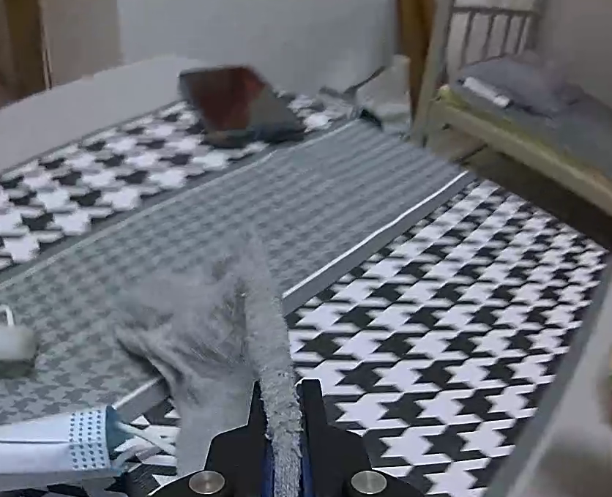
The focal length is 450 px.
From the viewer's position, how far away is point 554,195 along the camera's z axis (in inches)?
62.51

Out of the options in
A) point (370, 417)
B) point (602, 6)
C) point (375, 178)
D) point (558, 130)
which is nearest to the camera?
point (370, 417)

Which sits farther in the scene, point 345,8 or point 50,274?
point 345,8

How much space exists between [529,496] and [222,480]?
136mm

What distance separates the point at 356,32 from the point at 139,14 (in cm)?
104.5

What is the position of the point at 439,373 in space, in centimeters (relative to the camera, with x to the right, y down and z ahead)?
(6.0, 5.5, 18.9)

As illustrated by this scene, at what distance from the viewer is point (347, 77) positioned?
196.8 centimetres

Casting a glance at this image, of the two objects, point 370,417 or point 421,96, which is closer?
point 370,417

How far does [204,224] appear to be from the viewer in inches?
10.04

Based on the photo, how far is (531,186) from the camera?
168.4cm

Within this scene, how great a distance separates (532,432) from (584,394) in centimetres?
4.2

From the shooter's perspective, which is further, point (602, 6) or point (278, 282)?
point (602, 6)

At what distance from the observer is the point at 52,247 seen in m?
0.229

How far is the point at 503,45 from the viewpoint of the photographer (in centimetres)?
162.2

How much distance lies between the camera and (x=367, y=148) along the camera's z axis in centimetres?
34.6

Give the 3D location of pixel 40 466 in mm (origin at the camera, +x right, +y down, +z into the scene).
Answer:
(-77, 63, 103)

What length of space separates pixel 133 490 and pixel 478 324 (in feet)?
0.571

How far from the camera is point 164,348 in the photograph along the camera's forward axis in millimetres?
170

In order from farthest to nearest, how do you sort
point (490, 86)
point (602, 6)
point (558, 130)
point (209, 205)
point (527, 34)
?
point (527, 34), point (602, 6), point (490, 86), point (558, 130), point (209, 205)

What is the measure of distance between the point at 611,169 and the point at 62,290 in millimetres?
1310

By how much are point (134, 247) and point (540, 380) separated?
22.1 centimetres

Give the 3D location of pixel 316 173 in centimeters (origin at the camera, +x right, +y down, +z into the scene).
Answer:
(0.7, -5.1, 30.5)

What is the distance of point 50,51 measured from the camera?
1605mm
